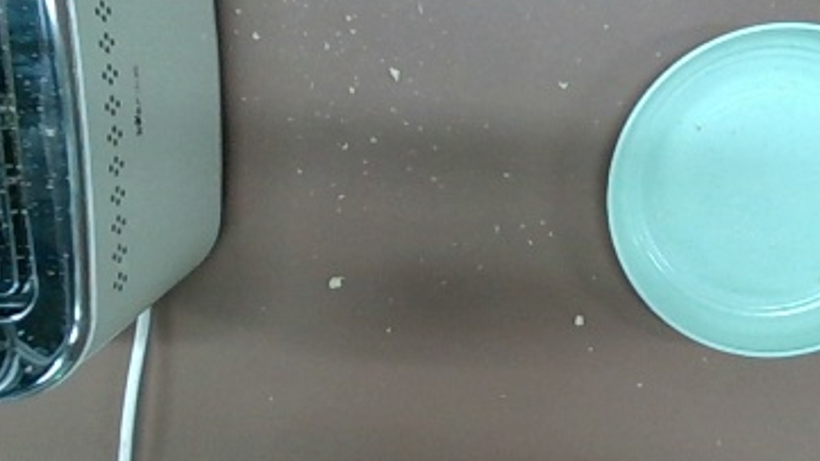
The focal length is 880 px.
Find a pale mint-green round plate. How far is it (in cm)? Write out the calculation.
Pixel: (782, 164)
Edges: (779, 23), (779, 355)
Apparent size = 355 - 23 = 332 px
Physical size ≈ 20.0 cm
Depth = focal length · physical size / apparent size = 880 · 20.0 / 332 = 53.0 cm
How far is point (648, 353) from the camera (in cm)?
55.4
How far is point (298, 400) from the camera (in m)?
0.560
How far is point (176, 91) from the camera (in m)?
0.436
